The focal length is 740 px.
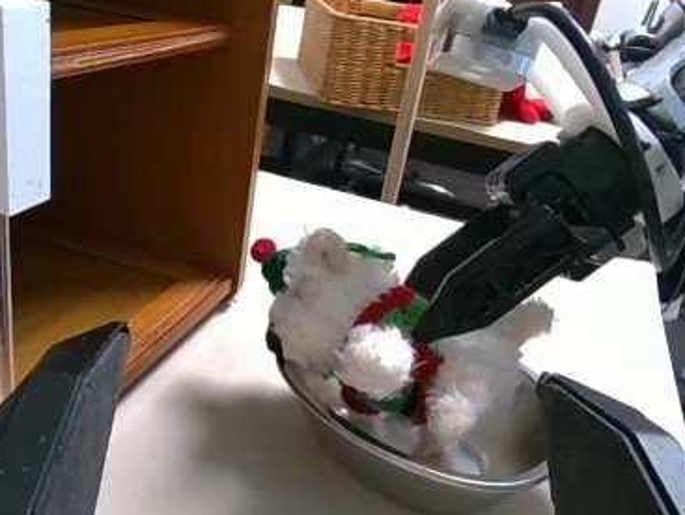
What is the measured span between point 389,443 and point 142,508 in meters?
0.117

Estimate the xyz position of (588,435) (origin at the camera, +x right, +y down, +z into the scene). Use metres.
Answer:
(0.032, 0.023, 0.095)

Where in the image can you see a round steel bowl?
(432, 465)

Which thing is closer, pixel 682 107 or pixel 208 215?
pixel 682 107

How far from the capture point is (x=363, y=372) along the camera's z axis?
1.044ft

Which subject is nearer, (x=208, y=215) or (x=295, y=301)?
(x=295, y=301)

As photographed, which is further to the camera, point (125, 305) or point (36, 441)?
point (125, 305)

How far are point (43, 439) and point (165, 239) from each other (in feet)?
1.415

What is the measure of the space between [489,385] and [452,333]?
4.5 centimetres

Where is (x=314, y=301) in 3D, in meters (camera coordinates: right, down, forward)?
(-0.013, 0.020, 0.338)

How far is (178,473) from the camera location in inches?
13.38

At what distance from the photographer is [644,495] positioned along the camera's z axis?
0.080 metres

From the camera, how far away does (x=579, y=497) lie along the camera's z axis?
0.096 meters

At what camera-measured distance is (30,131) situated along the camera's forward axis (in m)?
0.210

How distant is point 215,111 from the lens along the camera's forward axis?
444mm

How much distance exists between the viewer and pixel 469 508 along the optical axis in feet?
1.083

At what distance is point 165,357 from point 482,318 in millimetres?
200

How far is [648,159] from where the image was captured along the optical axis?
0.310m
